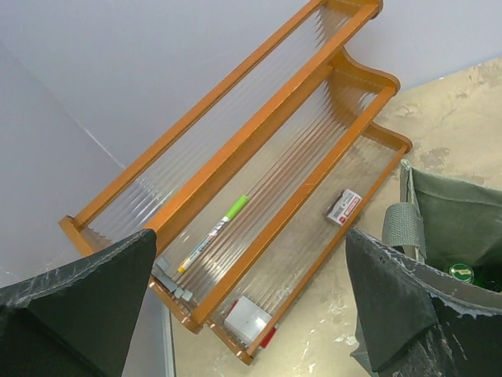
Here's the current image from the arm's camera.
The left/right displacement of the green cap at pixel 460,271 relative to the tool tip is 21.3 centimeters to the right.
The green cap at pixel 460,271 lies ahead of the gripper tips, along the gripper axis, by 7.3 centimeters.
